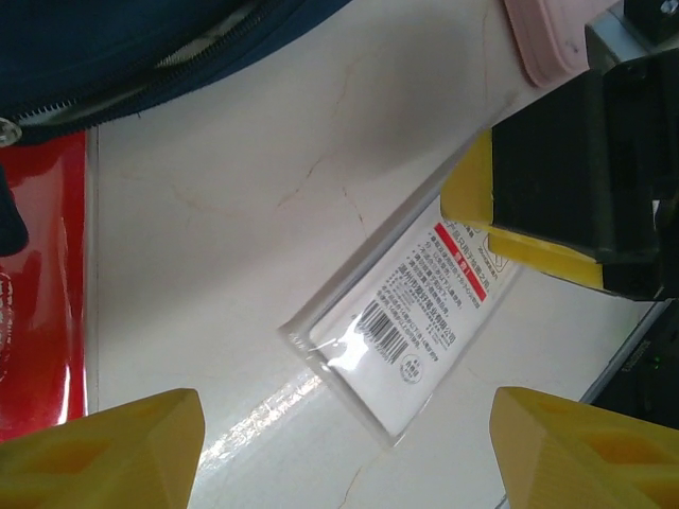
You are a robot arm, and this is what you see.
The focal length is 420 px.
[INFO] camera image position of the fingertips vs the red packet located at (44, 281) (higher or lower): Lower.
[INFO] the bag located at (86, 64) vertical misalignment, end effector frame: Up: 70 millimeters.
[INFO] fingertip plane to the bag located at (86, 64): 65 millimeters.
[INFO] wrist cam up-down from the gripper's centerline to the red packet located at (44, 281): Up: 4 millimeters.
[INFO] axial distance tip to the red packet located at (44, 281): 50 millimeters.
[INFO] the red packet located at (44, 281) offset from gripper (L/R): Left: 101 millimeters.
